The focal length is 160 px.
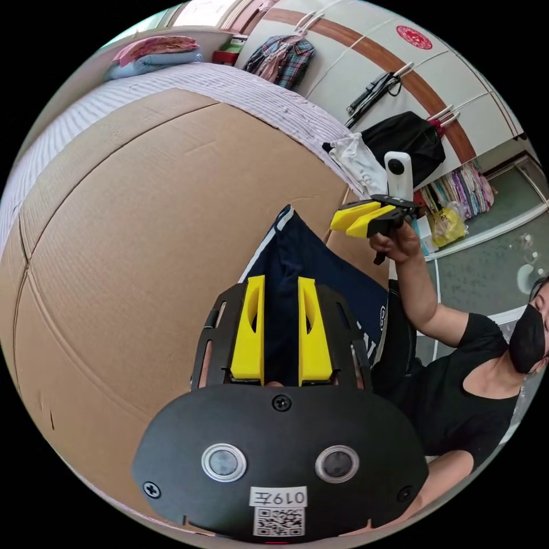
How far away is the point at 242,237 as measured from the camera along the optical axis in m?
0.26

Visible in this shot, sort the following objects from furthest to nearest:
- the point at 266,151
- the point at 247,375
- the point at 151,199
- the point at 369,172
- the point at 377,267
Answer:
the point at 369,172
the point at 377,267
the point at 266,151
the point at 151,199
the point at 247,375

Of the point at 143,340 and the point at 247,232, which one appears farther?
the point at 247,232

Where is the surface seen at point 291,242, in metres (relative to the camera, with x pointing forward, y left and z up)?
(0.257, -0.022, 0.059)

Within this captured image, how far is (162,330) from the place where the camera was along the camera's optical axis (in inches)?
7.20

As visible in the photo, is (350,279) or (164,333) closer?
(164,333)

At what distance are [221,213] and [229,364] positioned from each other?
25.7cm

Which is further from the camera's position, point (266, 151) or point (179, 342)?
point (266, 151)

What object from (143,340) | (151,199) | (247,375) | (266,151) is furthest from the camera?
(266,151)

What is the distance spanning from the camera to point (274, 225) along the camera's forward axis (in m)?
0.26

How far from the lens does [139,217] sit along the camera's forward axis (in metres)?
0.19

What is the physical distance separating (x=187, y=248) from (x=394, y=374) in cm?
76.1

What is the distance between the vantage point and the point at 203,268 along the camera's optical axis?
0.743 ft

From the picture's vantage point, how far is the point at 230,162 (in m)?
0.29

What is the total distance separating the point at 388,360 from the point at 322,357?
0.59m

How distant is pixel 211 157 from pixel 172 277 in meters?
0.27

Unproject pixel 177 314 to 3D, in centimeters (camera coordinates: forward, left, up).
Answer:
(19.7, 14.0, -5.1)

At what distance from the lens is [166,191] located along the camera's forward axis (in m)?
0.22

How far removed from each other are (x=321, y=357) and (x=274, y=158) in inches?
17.34

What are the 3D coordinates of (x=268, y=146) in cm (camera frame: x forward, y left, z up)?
(34.7, 2.4, 35.5)

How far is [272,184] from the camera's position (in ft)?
1.05

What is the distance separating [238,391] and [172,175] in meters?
0.35

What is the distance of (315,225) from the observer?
1.140 feet
